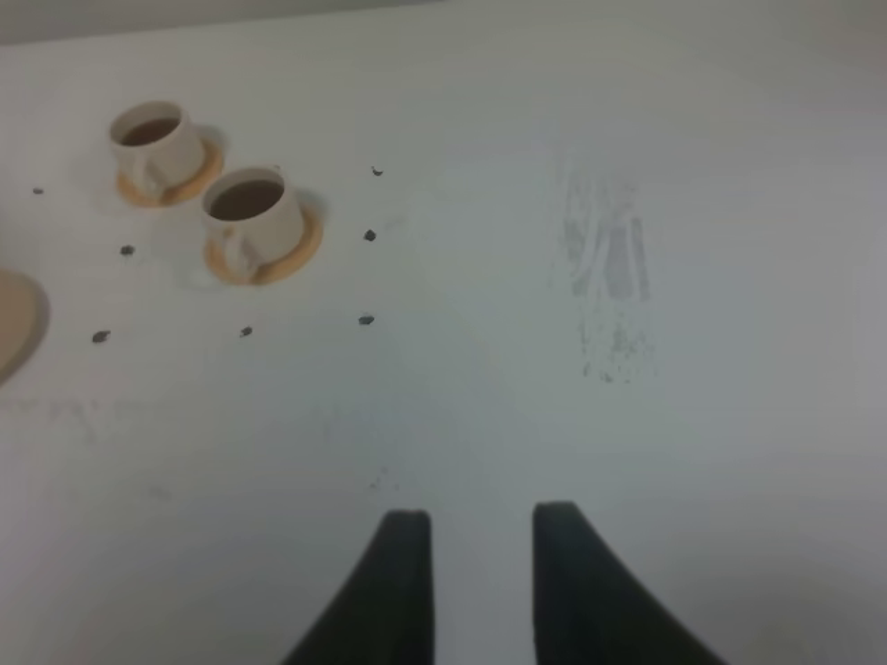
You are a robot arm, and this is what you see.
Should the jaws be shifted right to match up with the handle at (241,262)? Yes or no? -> No
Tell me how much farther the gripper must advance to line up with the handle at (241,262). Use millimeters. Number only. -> 380
